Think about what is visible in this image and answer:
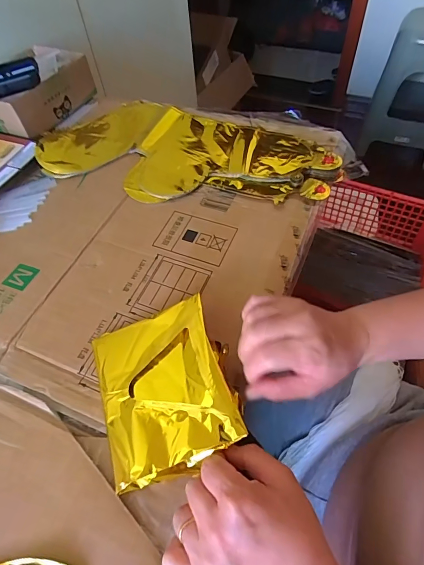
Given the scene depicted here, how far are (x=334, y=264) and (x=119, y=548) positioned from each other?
0.578 m

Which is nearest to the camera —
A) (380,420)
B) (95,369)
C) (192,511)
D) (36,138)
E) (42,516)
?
(192,511)

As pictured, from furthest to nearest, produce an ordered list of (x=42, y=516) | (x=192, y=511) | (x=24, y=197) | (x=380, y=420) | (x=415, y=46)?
(x=415, y=46), (x=24, y=197), (x=380, y=420), (x=42, y=516), (x=192, y=511)

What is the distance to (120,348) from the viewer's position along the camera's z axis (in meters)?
0.349

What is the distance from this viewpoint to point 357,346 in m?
0.317

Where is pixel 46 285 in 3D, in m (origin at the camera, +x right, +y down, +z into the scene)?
(-0.193, 0.003, 0.416)

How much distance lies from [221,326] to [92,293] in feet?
0.505

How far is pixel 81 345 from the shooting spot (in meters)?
0.371

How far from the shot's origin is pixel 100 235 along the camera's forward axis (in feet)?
1.500

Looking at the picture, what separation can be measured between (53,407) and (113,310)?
0.112 m

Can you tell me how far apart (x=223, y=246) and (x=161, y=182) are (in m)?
0.148

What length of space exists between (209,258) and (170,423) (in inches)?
7.84

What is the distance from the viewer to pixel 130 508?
289mm

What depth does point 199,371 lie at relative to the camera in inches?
12.34

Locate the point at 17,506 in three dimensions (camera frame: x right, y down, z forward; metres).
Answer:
(-0.158, 0.181, 0.290)

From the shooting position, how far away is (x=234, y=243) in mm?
441

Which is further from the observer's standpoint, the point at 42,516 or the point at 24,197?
the point at 24,197

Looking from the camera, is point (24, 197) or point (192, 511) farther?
point (24, 197)

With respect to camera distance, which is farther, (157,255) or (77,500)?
(157,255)

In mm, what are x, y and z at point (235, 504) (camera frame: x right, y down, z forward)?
(15, 145, 234)

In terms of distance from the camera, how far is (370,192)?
881 mm

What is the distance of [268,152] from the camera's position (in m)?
0.535

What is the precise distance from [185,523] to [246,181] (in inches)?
16.12
